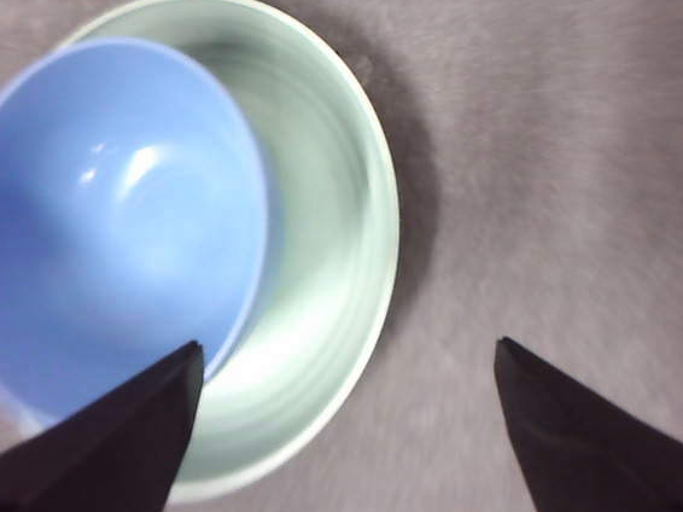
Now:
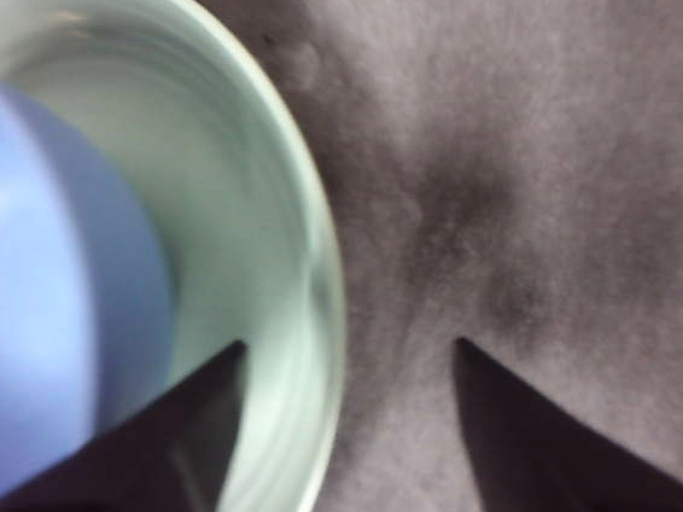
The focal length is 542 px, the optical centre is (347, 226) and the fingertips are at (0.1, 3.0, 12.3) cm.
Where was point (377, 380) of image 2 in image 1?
[412, 275]
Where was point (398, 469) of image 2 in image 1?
[427, 334]
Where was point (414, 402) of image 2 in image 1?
[437, 289]
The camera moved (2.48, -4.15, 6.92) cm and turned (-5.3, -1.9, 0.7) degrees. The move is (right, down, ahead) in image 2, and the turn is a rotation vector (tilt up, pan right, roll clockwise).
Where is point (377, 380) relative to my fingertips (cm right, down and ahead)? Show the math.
Match in image 1: (412, 275)
Lens distortion: small
Without the rotation = (412, 275) rotated by (5.3, 1.9, -0.7) degrees = (430, 224)
Shift in y = 224 − 380 = -156 px
Pixels from centre = 224 − 226 = -2 px
Depth = (focal length × move down − pixels from centre × move ahead) / shift = (542 × (-4.15) − (-2) × 6.92) / (-156) = (-2249.3 − (-13.84)) / (-156) = -2235.46 / (-156) = 14.3 cm
Right of the camera = (x − centre x) × depth / focal length = (377 − 347) × 14.3 / 542 = 0.8 cm
Down from the camera = (y − centre y) × depth / focal length = (380 − 226) × 14.3 / 542 = 4.1 cm
Offset = (right, down, depth) − fingertips = (0.8, 4.1, 14.3) − (0.1, 3.0, 12.3) = (0.7, 1.1, 2.0) cm
Between the fingers? no
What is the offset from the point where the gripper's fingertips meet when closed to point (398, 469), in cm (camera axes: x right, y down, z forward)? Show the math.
Match in image 1: (427, 334)
Lens distortion: small
Without the rotation = (427, 334) rotated by (5.3, 1.9, -0.7) degrees = (445, 282)
Shift in y = 282 − 469 = -187 px
Pixels from centre = 282 − 226 = 56 px
Depth = (focal length × move down − pixels from centre × move ahead) / shift = (542 × (-4.15) − 56 × 6.92) / (-187) = (-2249.3 − 387.52) / (-187) = -2636.82 / (-187) = 14.1 cm
Right of the camera = (x − centre x) × depth / focal length = (398 − 347) × 14.1 / 542 = 1.3 cm
Down from the camera = (y − centre y) × depth / focal length = (469 − 226) × 14.1 / 542 = 6.3 cm
Offset = (right, down, depth) − fingertips = (1.3, 6.3, 14.1) − (0.1, 3.0, 12.3) = (1.2, 3.3, 1.8) cm
Between the fingers? no
